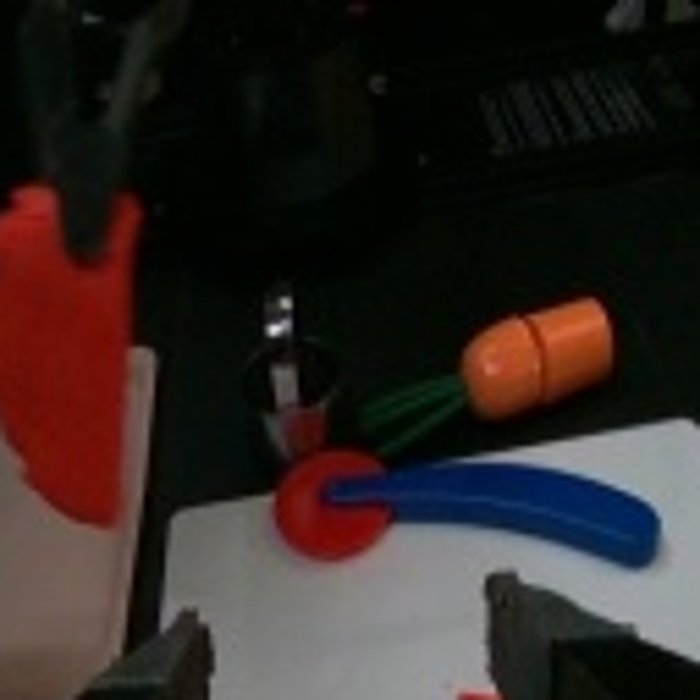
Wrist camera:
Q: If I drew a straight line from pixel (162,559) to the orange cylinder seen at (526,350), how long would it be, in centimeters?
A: 22.5 centimeters.
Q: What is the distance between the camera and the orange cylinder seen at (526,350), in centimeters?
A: 50.5 centimeters.
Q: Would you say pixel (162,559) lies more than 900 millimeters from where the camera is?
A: Nope.
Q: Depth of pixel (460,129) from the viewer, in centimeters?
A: 86.1 centimeters.
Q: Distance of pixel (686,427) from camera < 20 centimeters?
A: Nope.
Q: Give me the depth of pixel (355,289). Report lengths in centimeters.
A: 63.3 centimeters.
